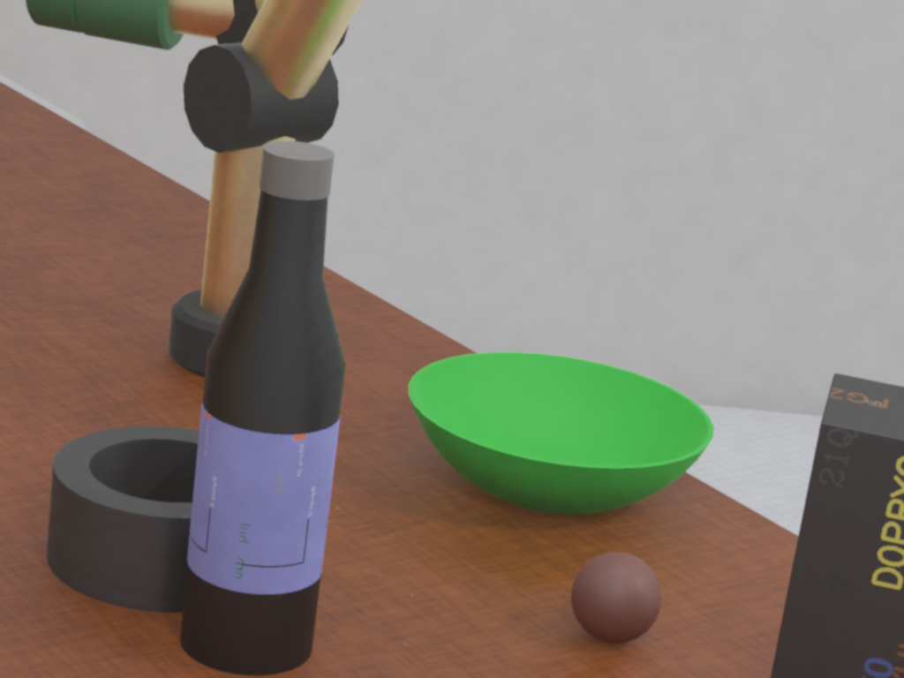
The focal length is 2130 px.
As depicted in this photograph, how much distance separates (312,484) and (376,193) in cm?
283.0

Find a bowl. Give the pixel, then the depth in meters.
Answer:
(558, 429), 1.234 meters

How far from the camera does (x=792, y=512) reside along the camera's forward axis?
3.47 m

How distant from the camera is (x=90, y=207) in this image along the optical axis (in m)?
1.58

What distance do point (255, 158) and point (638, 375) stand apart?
25.6 cm

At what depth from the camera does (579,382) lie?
1245 mm

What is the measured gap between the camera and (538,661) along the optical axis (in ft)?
3.23

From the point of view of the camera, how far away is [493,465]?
110.6 cm

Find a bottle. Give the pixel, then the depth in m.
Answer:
(267, 436), 0.899 m

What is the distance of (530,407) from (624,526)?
0.400 ft

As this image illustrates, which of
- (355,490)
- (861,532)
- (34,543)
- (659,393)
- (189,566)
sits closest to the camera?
(861,532)

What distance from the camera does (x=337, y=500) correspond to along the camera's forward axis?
1129mm

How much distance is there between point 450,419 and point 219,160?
20.9cm

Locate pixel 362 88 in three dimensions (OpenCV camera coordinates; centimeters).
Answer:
(-15.4, -43.1, 366.3)

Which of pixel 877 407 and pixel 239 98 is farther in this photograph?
pixel 239 98

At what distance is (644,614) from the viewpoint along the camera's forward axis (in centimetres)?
99.2

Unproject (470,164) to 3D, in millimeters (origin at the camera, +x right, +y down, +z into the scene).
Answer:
(32, -305, 3721)

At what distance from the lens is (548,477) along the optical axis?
1.10 metres

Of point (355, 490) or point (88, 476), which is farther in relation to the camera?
point (355, 490)
